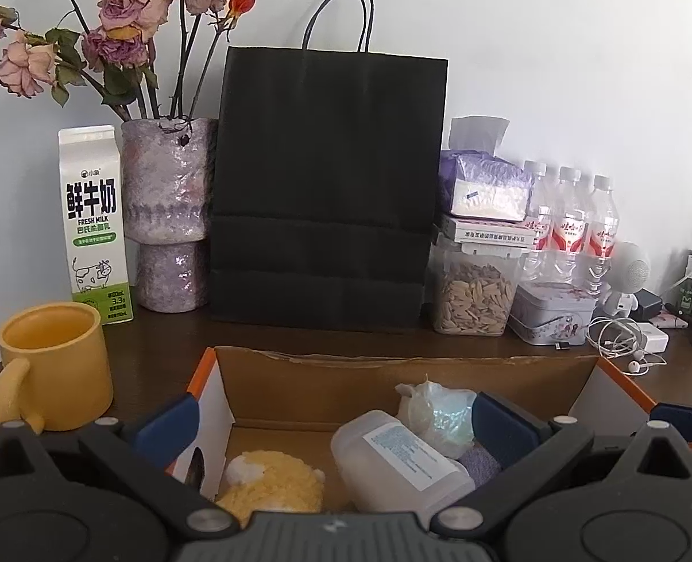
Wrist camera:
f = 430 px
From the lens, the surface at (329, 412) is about 32 cm away.
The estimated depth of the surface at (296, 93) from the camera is 45 cm.
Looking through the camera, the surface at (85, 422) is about 29 cm away.
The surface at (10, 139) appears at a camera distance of 52 cm.
